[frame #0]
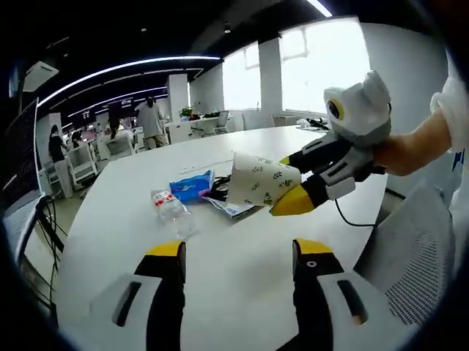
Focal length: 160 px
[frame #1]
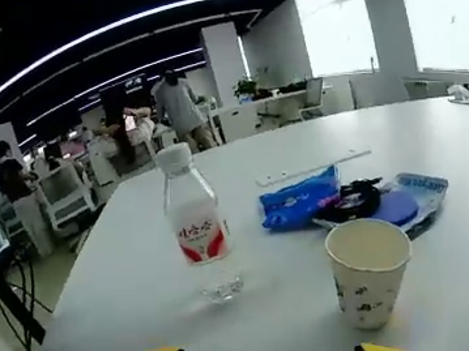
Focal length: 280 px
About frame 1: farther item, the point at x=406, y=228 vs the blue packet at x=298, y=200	blue packet at x=298, y=200
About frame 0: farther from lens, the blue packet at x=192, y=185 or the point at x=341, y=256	blue packet at x=192, y=185
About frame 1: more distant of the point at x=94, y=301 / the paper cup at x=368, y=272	point at x=94, y=301
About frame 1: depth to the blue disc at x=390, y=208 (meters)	0.346
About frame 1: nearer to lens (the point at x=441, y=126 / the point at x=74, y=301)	point at x=74, y=301
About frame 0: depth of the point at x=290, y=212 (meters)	0.153
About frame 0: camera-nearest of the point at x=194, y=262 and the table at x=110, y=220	point at x=194, y=262
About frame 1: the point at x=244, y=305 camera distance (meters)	0.274
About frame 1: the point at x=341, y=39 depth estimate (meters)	3.574
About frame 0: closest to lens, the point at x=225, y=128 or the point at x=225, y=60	point at x=225, y=128
